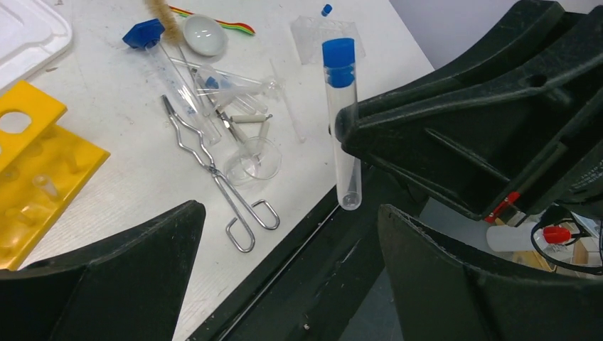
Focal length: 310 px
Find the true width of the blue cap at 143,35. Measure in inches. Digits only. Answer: 1.9
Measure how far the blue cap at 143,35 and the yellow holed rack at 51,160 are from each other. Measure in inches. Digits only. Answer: 7.2
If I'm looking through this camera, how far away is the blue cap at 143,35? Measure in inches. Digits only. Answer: 15.0
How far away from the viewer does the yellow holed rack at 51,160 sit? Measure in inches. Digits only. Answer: 12.7
